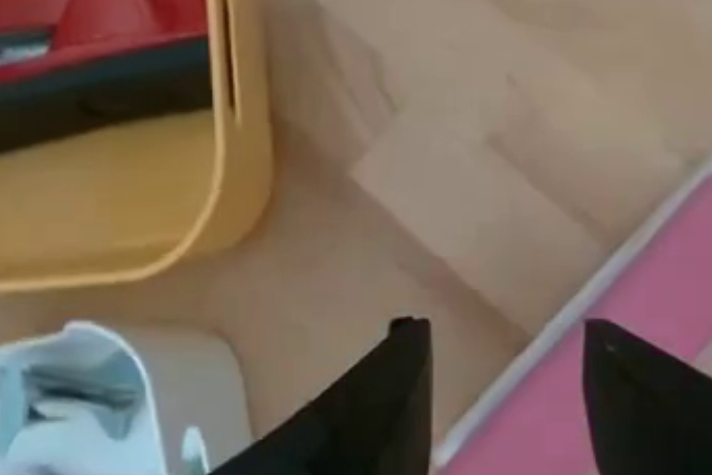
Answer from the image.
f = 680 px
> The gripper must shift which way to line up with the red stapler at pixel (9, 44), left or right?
left
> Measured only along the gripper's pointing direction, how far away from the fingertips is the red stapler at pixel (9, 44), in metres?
0.168m
